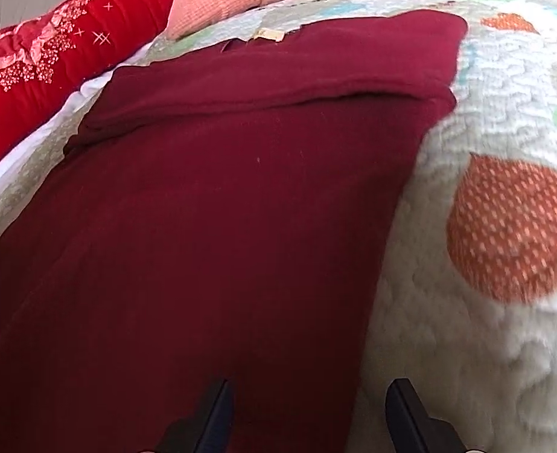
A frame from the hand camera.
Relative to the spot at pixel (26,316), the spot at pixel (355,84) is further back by 43 millimeters.
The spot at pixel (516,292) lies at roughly 121 millimeters from the camera.
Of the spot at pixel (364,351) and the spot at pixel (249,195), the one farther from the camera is the spot at pixel (249,195).
